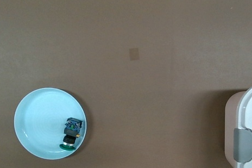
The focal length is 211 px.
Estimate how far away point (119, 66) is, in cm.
53.2
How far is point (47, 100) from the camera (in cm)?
54.1
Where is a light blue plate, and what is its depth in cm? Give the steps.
Position in the image: (34, 124)
Edges: (13, 123), (86, 123)
Apparent size = 86 - 13 = 73 px
Physical size ~ 18.5 cm
Depth = focal length * physical size / apparent size = 211 * 18.5 / 73 = 53.5 cm
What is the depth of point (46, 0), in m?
0.515
